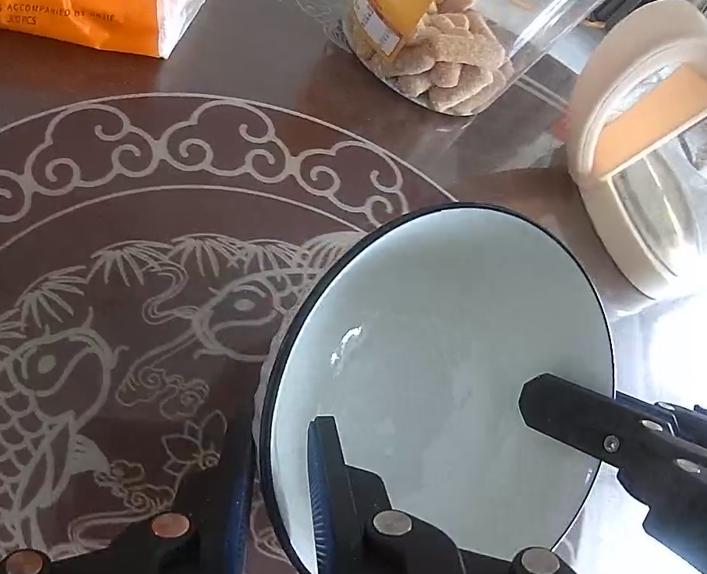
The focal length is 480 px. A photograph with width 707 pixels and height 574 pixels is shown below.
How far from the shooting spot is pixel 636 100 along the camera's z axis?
248 mm

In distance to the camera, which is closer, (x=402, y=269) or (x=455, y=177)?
(x=402, y=269)

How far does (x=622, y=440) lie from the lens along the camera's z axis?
0.116 meters

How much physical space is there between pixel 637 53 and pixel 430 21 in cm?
10.6

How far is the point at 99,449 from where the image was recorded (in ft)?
0.448

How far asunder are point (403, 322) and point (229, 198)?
91mm

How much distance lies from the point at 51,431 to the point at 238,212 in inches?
4.34

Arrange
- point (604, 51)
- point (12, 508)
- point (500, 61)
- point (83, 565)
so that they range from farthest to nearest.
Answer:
point (500, 61) → point (604, 51) → point (12, 508) → point (83, 565)

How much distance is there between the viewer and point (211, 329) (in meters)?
0.167

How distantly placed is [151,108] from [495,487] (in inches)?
7.96

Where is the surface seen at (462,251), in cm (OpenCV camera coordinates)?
(3.2, -1.0, 13.7)

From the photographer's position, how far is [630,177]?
11.11 inches

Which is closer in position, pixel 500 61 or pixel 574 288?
pixel 574 288

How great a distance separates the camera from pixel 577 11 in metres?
0.203

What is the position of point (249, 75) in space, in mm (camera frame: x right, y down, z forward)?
(-48, -104, 215)

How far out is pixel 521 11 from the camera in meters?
0.207

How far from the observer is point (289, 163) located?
0.206 meters
